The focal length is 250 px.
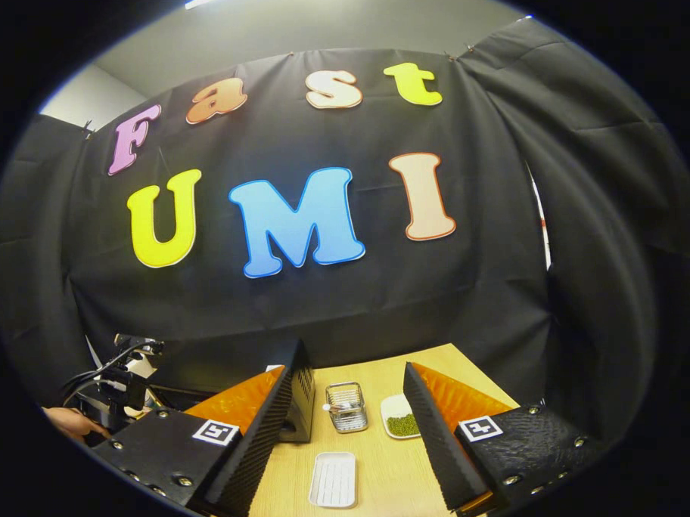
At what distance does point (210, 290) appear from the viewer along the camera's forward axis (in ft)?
2.01

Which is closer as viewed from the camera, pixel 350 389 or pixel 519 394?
pixel 350 389

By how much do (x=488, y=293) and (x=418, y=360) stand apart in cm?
32.1

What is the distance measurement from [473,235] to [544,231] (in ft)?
0.91

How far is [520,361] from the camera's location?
0.60 metres

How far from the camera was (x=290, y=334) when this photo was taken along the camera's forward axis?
0.64 metres

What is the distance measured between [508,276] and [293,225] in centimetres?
67.8

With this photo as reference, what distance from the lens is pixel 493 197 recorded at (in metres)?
0.64

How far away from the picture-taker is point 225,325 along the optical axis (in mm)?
621

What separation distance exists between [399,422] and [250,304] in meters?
0.51

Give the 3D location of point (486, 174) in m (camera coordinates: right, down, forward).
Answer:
(0.451, -0.310, 0.634)

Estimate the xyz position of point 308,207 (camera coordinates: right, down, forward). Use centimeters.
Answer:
(-9.8, -15.6, 63.2)

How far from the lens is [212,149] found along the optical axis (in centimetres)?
59.0

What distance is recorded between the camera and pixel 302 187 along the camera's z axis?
24.76 inches

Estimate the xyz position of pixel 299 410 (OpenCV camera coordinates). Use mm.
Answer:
(-85, 321, 364)

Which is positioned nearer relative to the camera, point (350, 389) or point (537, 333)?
point (350, 389)

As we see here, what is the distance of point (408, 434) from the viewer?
0.33m

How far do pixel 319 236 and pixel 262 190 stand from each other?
0.22 m

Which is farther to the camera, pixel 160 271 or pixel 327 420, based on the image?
pixel 160 271

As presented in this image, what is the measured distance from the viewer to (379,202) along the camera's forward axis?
0.65 m

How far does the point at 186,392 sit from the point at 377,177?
0.74 m
